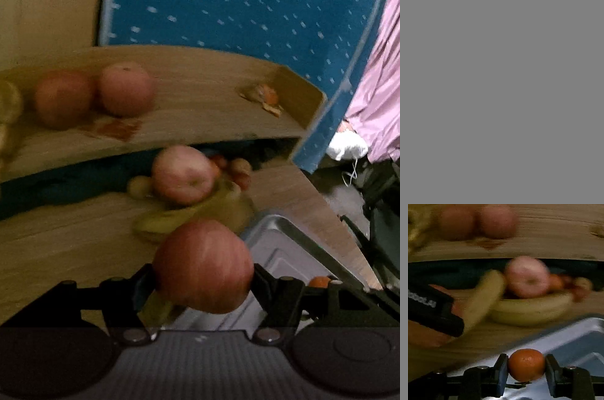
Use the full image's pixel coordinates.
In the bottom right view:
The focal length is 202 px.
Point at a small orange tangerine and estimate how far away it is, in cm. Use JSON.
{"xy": [527, 365], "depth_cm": 12.5}
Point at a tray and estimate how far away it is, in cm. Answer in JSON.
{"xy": [578, 335], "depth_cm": 26.1}
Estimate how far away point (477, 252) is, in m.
0.290
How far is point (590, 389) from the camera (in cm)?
7.6
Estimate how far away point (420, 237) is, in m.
0.283
